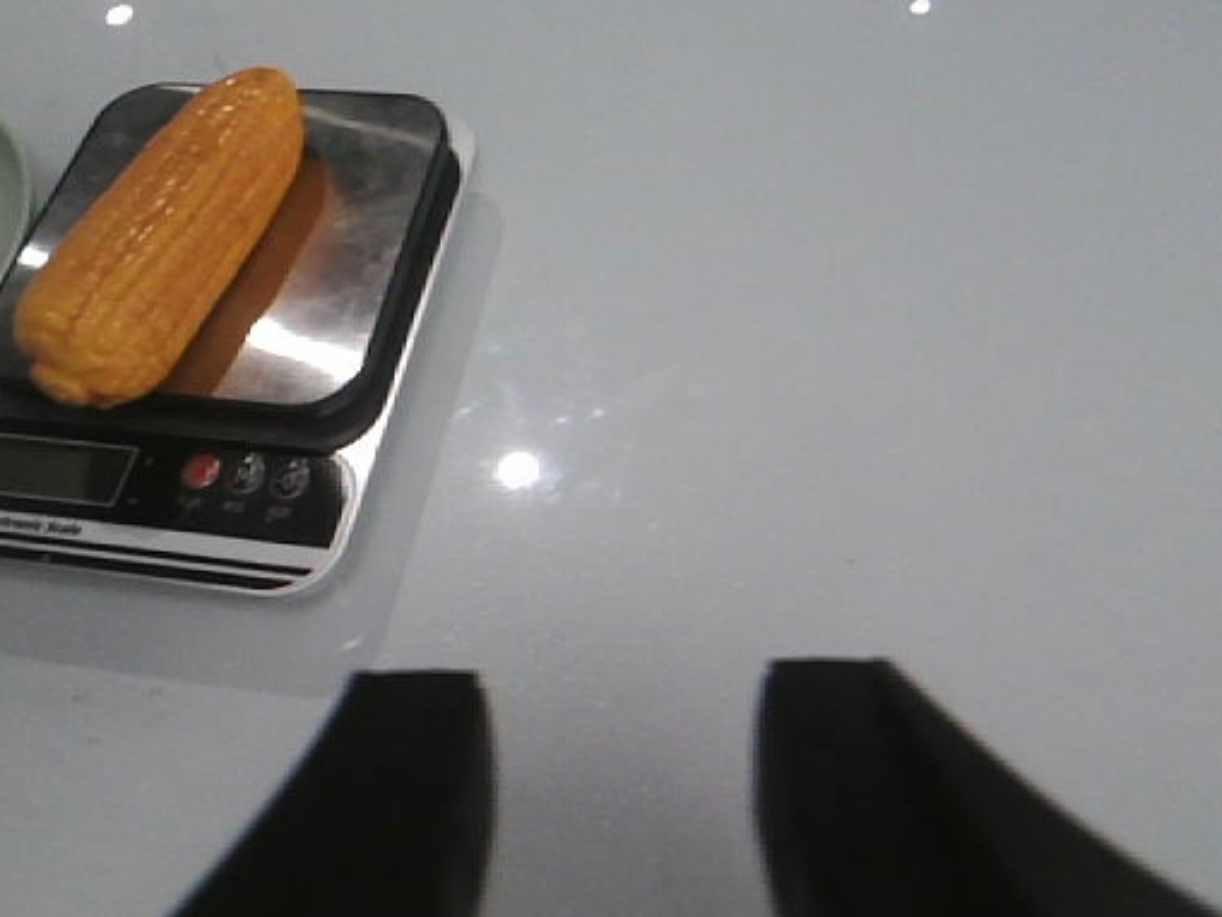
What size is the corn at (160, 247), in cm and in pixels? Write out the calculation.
Real size ~ 13.1 cm
Edges: (48, 394), (290, 80)
Size in the image = sqrt((290 - 48)**2 + (394 - 80)**2) = 396 px
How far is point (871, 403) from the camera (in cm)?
38.1
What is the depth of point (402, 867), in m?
0.082
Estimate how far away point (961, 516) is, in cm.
35.5
